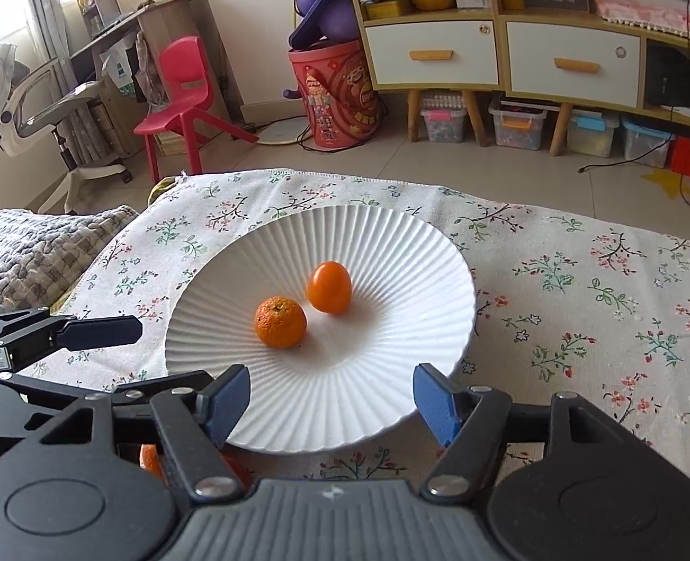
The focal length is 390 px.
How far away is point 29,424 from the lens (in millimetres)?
99

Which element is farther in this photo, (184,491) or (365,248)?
(365,248)

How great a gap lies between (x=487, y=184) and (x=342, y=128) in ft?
1.702

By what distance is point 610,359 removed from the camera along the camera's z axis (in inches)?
8.71

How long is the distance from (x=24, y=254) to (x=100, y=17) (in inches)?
82.61

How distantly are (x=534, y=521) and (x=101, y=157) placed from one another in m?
2.285

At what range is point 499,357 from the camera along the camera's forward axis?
24.5 cm

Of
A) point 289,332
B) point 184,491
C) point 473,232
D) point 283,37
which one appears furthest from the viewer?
point 283,37

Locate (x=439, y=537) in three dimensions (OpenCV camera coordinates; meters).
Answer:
(0.013, 0.036, 0.045)

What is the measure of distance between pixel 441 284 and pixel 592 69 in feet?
2.993

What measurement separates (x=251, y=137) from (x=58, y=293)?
1167 mm

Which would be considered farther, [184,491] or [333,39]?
[333,39]

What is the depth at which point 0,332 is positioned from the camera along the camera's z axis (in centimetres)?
15.1

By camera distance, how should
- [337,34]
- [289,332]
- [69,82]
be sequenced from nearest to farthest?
[289,332] → [337,34] → [69,82]

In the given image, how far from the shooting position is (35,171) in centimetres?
153.1

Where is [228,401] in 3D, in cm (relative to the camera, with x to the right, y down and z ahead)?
(-3.2, 3.4, 10.2)

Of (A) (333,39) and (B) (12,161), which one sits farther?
(B) (12,161)

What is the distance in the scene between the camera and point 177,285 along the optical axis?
14.22 inches

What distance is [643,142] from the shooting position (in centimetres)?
83.5

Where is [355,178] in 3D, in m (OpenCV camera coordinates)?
(0.012, -0.115, 0.433)

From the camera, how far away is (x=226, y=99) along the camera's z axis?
1.691 meters

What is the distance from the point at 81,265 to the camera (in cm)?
44.0

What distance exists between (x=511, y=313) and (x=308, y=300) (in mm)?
150
